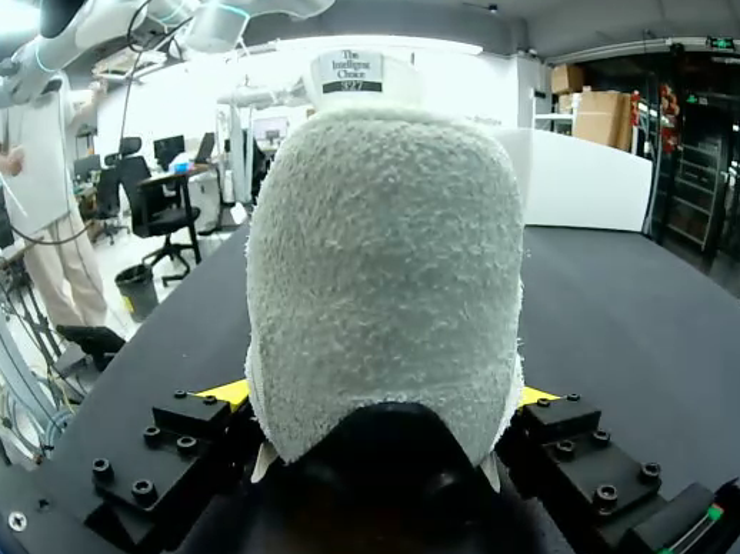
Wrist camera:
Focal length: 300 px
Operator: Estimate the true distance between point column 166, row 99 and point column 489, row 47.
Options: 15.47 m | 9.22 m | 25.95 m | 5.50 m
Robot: 5.50 m
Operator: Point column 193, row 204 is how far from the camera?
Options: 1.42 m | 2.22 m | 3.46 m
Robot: 2.22 m
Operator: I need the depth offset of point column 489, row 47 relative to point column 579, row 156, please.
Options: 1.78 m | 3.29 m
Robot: 3.29 m
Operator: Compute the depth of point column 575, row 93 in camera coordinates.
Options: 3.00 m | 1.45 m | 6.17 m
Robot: 3.00 m
